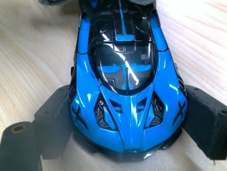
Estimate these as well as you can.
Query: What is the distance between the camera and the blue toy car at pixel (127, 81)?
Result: 7.9 centimeters
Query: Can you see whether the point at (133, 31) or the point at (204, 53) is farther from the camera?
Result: the point at (204, 53)
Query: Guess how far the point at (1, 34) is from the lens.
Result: 14.6 centimeters
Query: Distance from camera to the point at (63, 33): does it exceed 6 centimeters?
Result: yes
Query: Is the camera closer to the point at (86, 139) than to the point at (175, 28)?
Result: yes
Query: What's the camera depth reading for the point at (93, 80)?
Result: 8.0 centimeters
